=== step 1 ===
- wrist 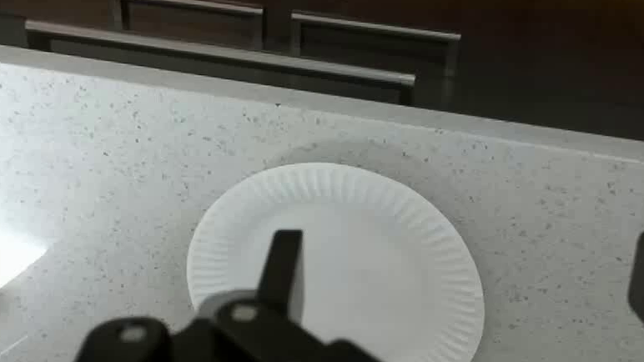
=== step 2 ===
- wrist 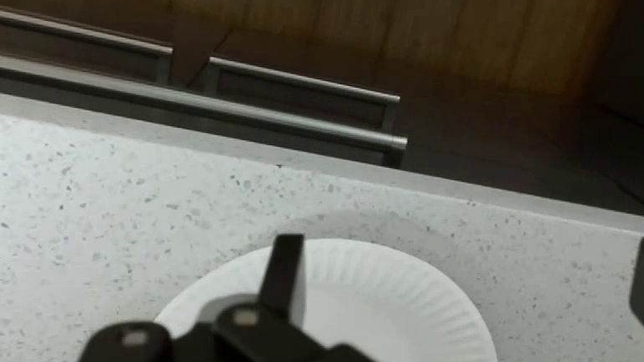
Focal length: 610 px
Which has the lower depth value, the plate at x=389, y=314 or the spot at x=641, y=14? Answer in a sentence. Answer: From the camera's viewpoint, the closer of the plate at x=389, y=314 and the spot at x=641, y=14 is the plate at x=389, y=314.
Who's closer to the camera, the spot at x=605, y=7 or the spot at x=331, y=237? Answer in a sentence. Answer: Measured from the camera, the closer of the spot at x=605, y=7 and the spot at x=331, y=237 is the spot at x=331, y=237.
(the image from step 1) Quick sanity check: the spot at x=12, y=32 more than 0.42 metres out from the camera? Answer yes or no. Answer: Yes.
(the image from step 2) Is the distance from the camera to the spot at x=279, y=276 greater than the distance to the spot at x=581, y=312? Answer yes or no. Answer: No.
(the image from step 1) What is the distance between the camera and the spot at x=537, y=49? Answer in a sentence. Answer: The z-distance from the camera to the spot at x=537, y=49 is 0.670 metres.
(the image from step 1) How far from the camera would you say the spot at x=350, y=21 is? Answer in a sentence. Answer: The spot at x=350, y=21 is at a depth of 0.597 metres.
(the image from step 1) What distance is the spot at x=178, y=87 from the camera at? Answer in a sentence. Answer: The camera depth at the spot at x=178, y=87 is 0.432 metres.
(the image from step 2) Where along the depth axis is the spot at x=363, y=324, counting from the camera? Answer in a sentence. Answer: The camera sees the spot at x=363, y=324 at a depth of 0.359 metres.
